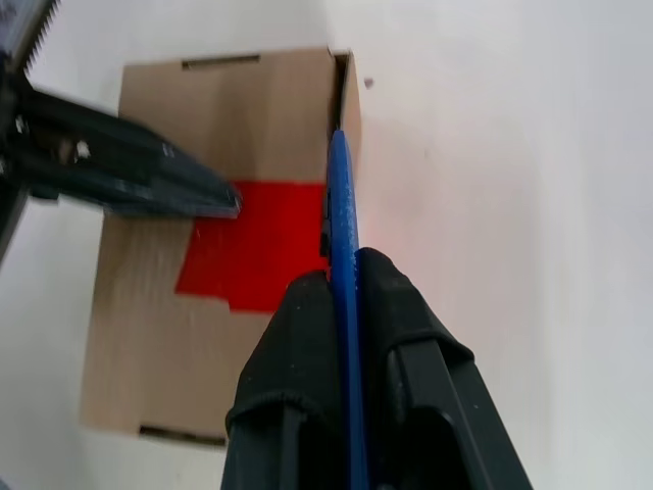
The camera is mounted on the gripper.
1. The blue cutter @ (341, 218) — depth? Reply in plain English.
Depth: 9.4cm.
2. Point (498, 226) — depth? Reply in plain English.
Looks like 18.7cm.
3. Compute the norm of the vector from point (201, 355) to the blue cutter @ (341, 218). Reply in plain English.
It's about 7.2cm.
